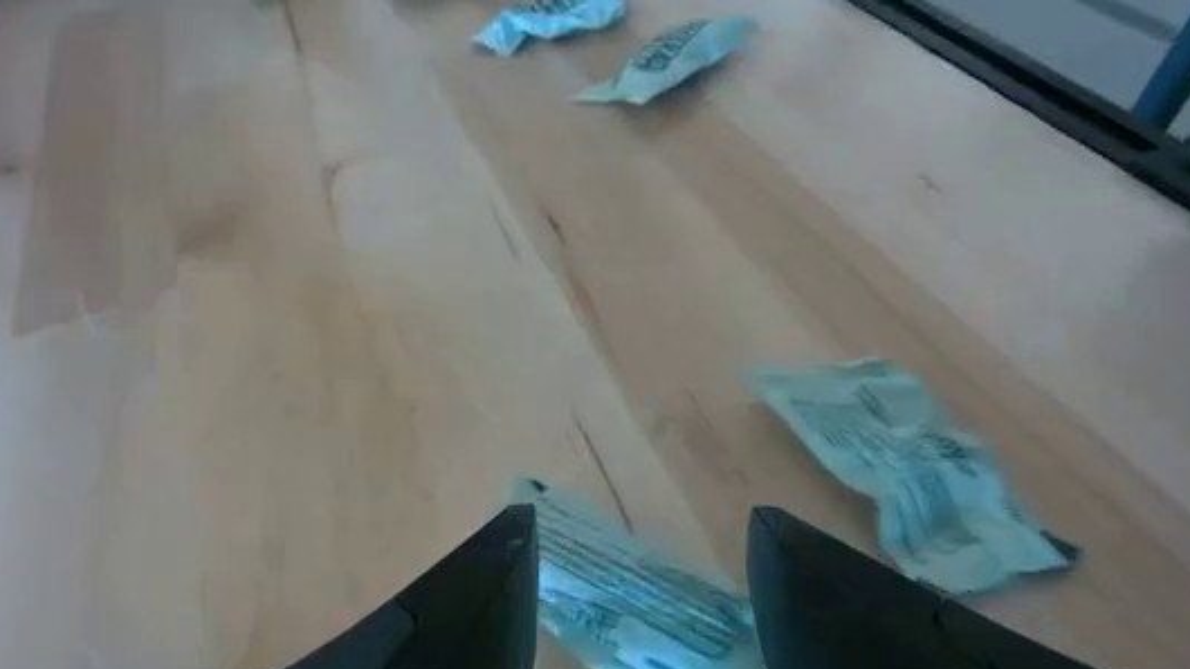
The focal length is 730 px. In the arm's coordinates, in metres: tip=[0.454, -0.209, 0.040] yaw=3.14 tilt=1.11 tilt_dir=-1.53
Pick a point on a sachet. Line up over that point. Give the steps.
Sachet: pixel (636, 625)
Where the gripper would land: (647, 575)
Gap right in the image: about -0.003 m
Gap up in the image: about -0.008 m
Image right, in the arm's axes = (cos(yaw), sin(yaw)) = (cos(3.14), sin(3.14)) = (-1.000, 0.002)
Image up, in the arm's axes = (-sin(yaw), cos(yaw)) = (-0.002, -1.000)
Move = gap right * image right + gap up * image up = -0.003 * (-1.000, 0.002) + (-0.008) * (-0.002, -1.000) = (0.003, 0.008) m
Target = tip + move = (0.454, -0.209) + (0.003, 0.008) = (0.457, -0.201) m
Distance to move = sqrt(0.003^2 + 0.008^2) = 0.009 m
Lined up before the move (within 0.02 m)? 0.009 < 0.02, so yes
